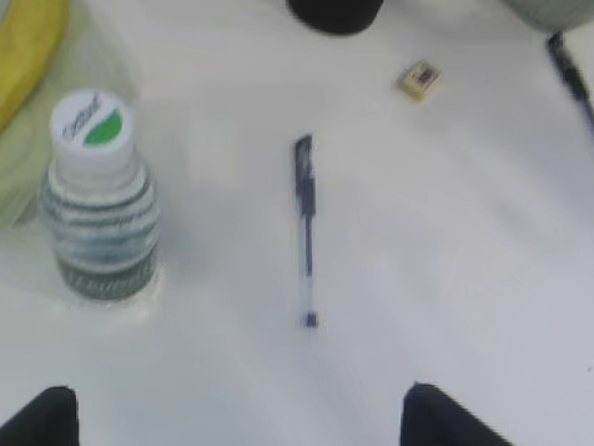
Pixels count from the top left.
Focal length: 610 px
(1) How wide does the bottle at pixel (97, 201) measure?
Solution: About 5.3cm
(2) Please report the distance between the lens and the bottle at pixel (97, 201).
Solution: About 27.3cm
